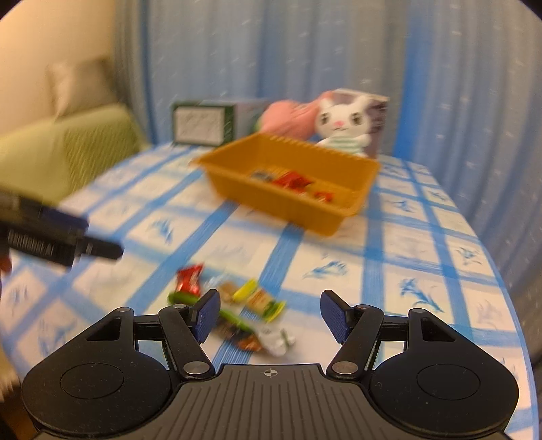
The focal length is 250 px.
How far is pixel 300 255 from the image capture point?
31.8 centimetres

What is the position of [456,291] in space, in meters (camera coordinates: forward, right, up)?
(0.262, 0.245, -0.076)

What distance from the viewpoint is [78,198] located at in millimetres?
405

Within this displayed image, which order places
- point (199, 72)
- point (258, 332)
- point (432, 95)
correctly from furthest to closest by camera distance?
point (199, 72) → point (432, 95) → point (258, 332)

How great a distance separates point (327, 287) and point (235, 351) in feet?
0.410

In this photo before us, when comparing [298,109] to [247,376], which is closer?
[247,376]

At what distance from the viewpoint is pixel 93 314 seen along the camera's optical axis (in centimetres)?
21.3

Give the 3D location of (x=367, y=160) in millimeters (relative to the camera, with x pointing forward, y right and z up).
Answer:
(428, 177, 135)

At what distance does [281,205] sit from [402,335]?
0.289 meters

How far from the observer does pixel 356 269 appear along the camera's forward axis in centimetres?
30.0

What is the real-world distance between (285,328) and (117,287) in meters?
0.193

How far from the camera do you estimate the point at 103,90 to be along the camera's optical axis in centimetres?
108.6

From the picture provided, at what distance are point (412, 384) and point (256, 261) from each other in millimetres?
263

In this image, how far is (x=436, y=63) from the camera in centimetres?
52.1

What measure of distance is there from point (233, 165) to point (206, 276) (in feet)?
0.850

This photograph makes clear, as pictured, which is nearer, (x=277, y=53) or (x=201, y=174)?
(x=201, y=174)

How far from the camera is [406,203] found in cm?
45.2

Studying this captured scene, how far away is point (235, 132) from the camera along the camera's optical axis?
0.604 m

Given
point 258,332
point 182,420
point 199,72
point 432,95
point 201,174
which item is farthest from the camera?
point 199,72

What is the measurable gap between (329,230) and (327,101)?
0.387 meters

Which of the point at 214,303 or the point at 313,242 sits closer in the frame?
the point at 214,303

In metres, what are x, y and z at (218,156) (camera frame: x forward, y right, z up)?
(0.429, -0.092, 0.138)

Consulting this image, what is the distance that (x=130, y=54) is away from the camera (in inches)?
41.70
